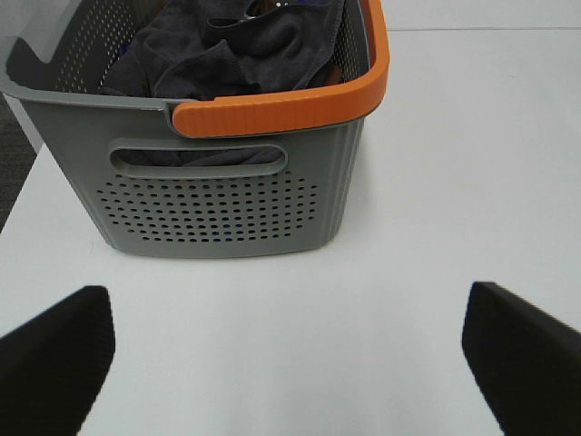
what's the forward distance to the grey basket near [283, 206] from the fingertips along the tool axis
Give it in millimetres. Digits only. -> 232
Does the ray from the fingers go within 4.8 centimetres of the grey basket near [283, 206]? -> No
